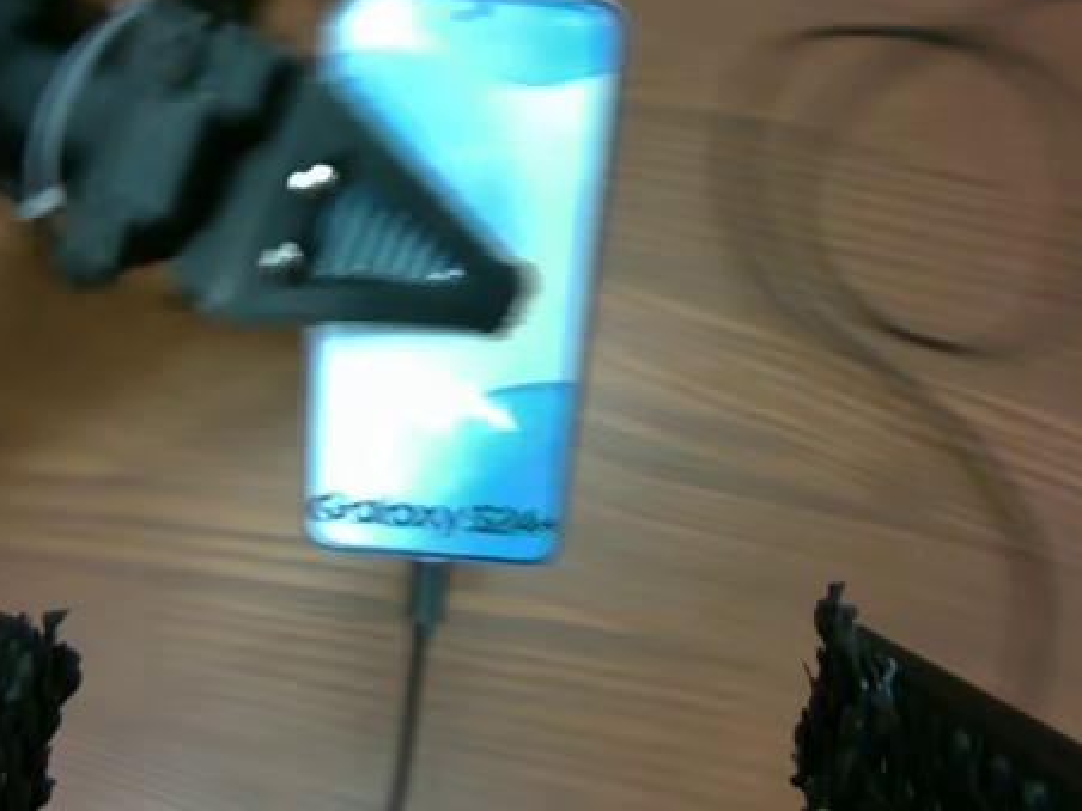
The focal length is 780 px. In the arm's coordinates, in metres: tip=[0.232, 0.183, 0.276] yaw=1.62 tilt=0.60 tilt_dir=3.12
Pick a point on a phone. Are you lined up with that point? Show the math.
Phone: pixel (446, 400)
Where the gripper would land if lowered vertically: (418, 548)
Offset right in the image ≈ 0.005 m
Offset up in the image ≈ 0.047 m
Image right, in the arm's axes = (cos(yaw), sin(yaw)) = (cos(1.62), sin(1.62)) = (-0.049, 0.999)
Image up, in the arm's axes = (-sin(yaw), cos(yaw)) = (-0.999, -0.049)
Move = offset right × image right + offset up × image up = 0.005 × (-0.049, 0.999) + 0.047 × (-0.999, -0.049) = (-0.047, 0.003) m
Goal = tip + move = (0.232, 0.183) + (-0.047, 0.003) = (0.185, 0.186) m
Distance to move = √((-0.047)² + 0.003²) = 0.047 m
Lined up (within 0.02 m)? 0.047 ≥ 0.02, so no
